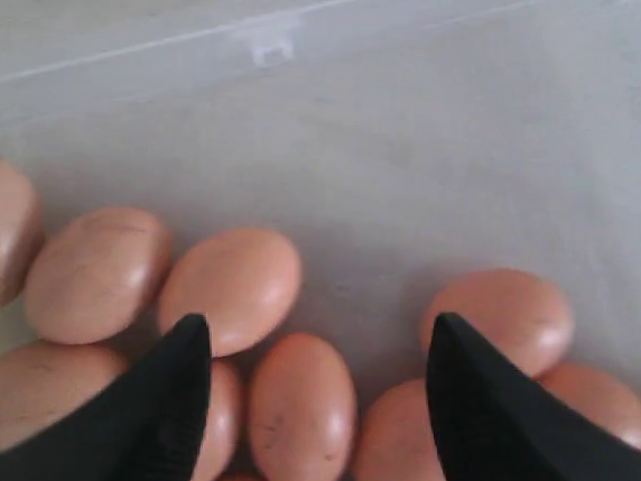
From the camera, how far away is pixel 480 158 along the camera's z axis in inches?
9.59

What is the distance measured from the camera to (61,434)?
2.97 inches

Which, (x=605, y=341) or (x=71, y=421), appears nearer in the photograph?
(x=71, y=421)

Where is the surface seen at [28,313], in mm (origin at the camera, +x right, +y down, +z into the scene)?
(-102, 25, 197)

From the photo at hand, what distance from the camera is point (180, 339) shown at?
0.339ft

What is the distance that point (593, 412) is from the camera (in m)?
0.20

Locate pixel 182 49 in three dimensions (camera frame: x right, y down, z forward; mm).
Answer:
(-61, -84, 239)

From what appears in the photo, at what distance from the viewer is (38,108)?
0.24 meters

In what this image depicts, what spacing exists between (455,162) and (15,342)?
0.20 metres

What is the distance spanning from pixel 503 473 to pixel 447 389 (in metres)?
0.03

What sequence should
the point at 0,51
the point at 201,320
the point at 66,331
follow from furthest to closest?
the point at 0,51
the point at 66,331
the point at 201,320

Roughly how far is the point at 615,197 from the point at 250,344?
0.17 m

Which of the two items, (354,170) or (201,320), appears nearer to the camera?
(201,320)

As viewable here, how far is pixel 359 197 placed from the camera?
0.24 m

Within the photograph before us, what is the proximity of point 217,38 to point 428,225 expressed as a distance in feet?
0.41

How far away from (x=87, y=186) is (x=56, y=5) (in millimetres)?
80

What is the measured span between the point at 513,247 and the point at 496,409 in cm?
17.4

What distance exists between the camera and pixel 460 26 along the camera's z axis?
0.24m

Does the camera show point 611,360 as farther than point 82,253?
Yes

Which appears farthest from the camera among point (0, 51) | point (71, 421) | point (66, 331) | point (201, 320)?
point (0, 51)

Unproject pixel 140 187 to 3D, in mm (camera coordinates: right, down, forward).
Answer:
(-78, -23, 239)

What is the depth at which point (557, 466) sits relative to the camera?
67mm

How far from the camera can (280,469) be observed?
0.20m
